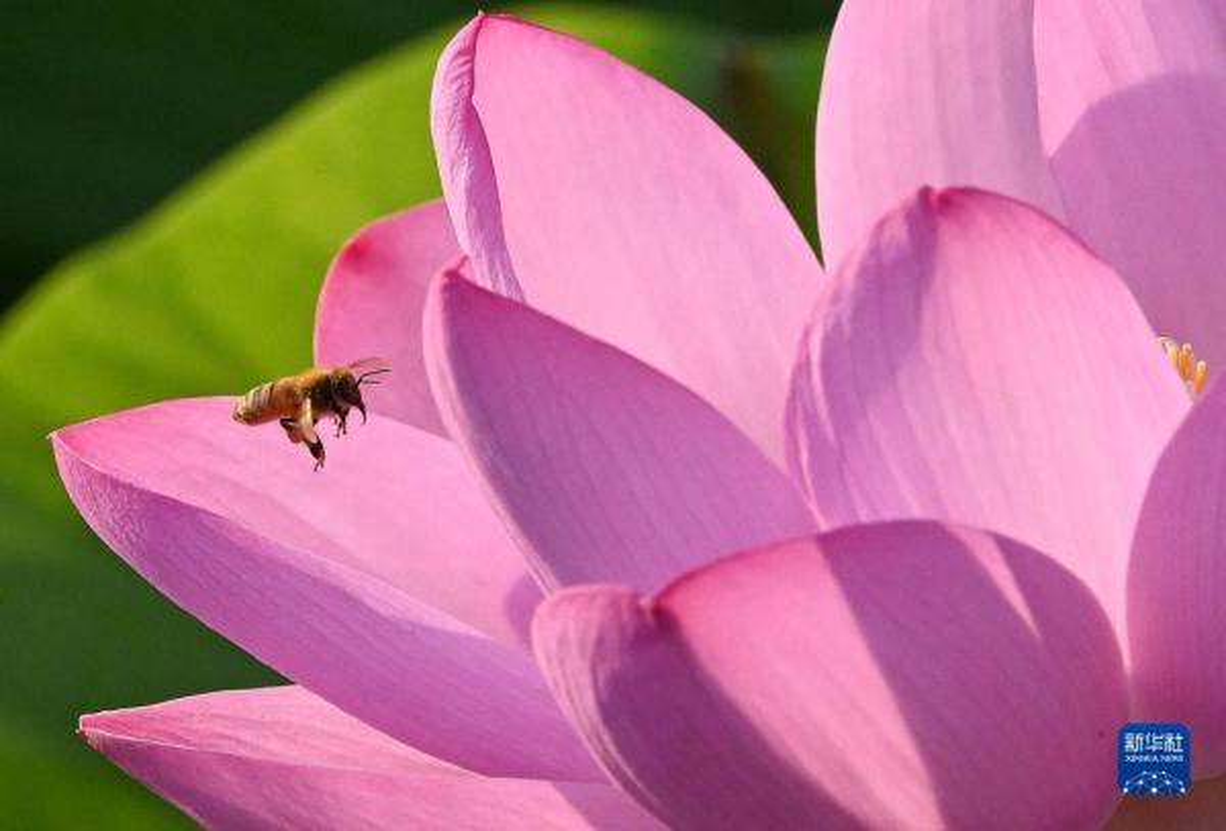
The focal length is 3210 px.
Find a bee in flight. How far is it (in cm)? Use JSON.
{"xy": [311, 401], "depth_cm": 28.8}
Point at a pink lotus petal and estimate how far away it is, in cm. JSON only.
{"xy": [315, 580], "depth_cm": 26.4}
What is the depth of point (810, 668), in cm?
23.3
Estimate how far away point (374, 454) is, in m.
0.29
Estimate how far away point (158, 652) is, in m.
0.39
